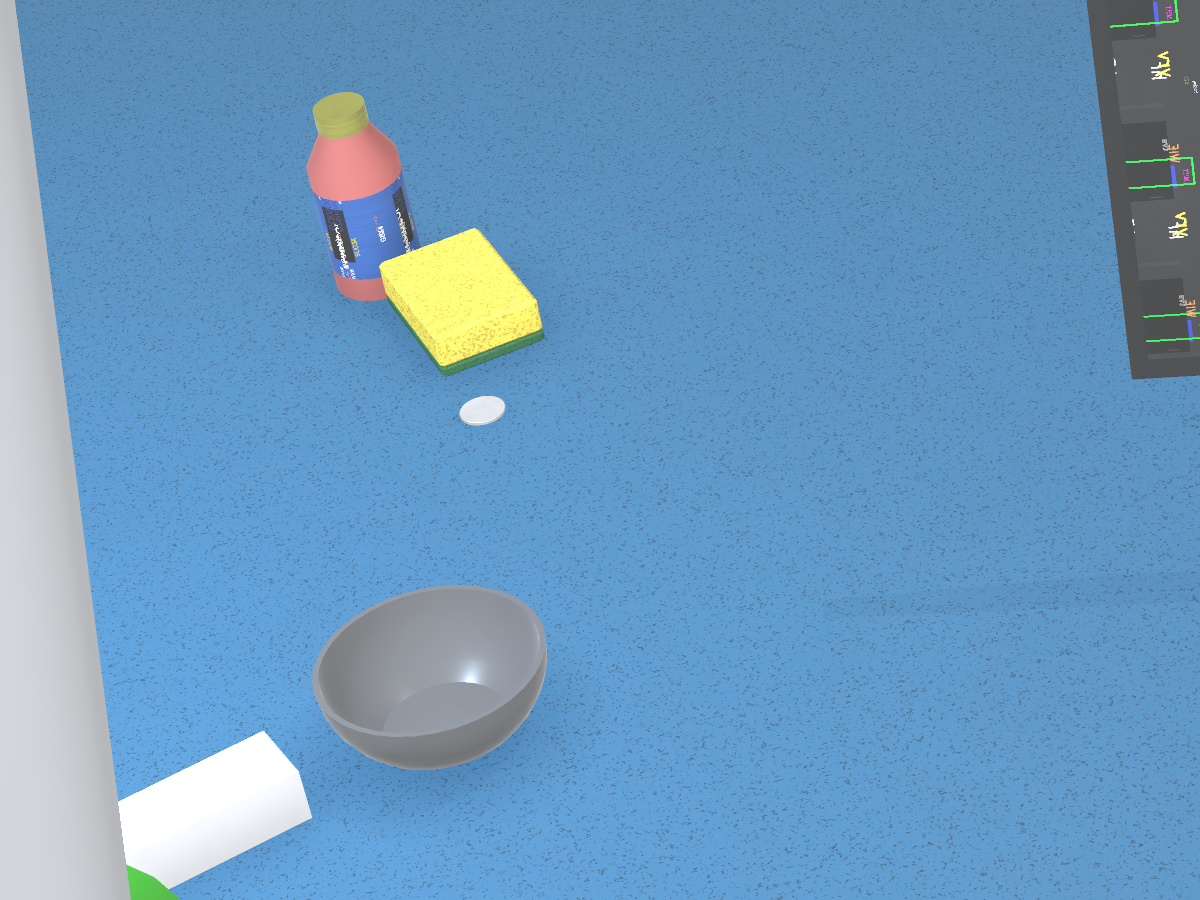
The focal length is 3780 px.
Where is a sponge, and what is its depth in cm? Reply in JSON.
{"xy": [461, 302], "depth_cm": 213.0}
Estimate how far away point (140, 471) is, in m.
2.10
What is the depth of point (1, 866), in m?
1.43
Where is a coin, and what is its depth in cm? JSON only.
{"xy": [482, 410], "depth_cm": 208.4}
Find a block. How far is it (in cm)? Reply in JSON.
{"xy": [212, 811], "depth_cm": 179.5}
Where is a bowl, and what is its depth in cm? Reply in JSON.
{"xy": [432, 675], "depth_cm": 188.8}
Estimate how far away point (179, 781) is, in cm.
181.7
